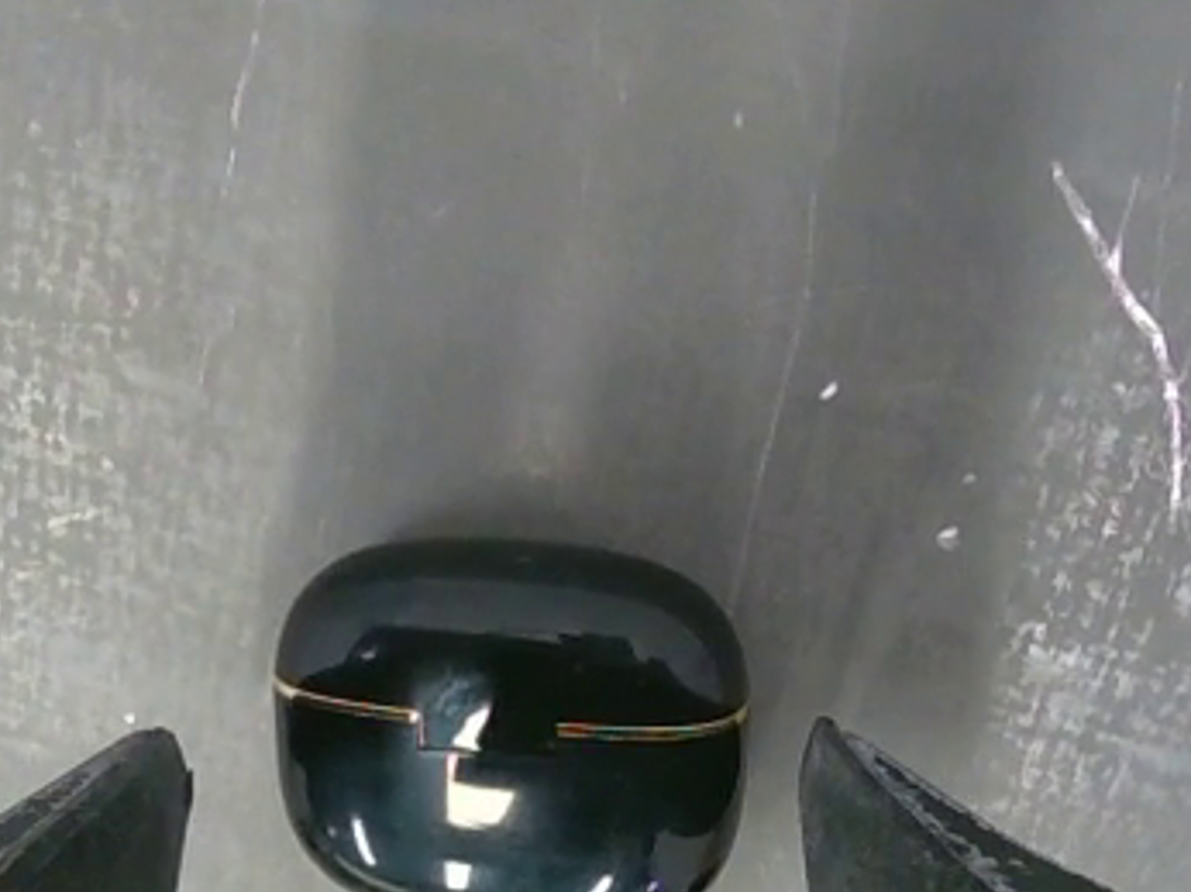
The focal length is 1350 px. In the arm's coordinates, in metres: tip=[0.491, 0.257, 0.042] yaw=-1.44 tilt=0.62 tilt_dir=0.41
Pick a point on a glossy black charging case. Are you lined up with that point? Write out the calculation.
Glossy black charging case: pixel (507, 718)
Going straight down, the gripper lands at: (492, 755)
Offset right in the picture ≈ 0.002 m
Offset up in the picture ≈ 0.006 m
Picture right, in the arm's axes = (cos(yaw), sin(yaw)) = (cos(-1.44), sin(-1.44)) = (0.130, -0.991)
Picture up, in the arm's axes = (-sin(yaw), cos(yaw)) = (0.991, 0.130)
Move = offset right × picture right + offset up × picture up = 0.002 × (0.130, -0.991) + 0.006 × (0.991, 0.130) = (0.006, -0.001) m
Target = tip + move = (0.491, 0.257) + (0.006, -0.001) = (0.497, 0.256) m
Distance to move = √(0.006² + (-0.001)²) = 0.006 m
Lined up (within 0.02 m)? 0.006 < 0.02, so yes
